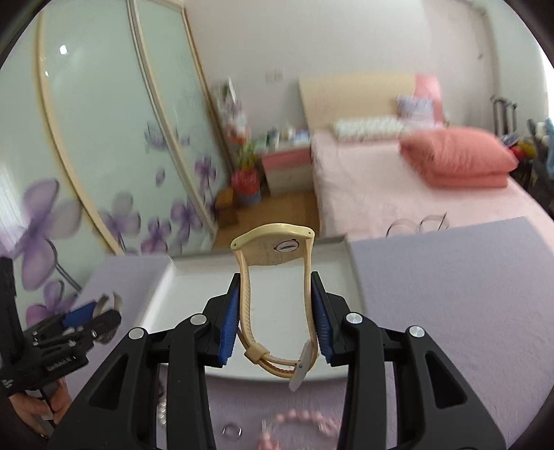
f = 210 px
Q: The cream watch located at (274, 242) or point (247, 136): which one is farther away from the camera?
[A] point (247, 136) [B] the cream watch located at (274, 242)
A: A
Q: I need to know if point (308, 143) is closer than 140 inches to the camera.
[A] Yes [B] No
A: A
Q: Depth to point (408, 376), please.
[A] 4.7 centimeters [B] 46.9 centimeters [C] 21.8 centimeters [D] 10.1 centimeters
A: A
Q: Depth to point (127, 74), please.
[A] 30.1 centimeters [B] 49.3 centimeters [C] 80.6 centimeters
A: C
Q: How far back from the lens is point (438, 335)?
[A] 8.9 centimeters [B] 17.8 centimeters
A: B
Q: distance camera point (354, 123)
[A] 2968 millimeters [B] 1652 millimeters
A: B
